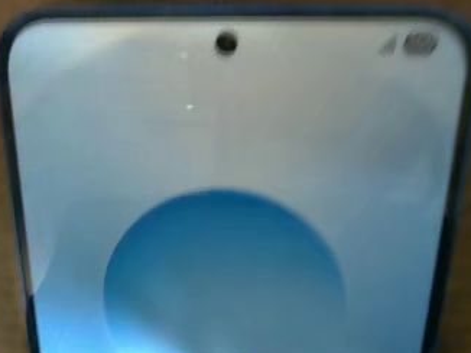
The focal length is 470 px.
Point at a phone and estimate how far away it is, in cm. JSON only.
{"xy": [237, 135], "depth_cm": 7.4}
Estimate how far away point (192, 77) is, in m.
0.072
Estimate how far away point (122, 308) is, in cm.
8.5
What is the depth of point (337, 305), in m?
0.082
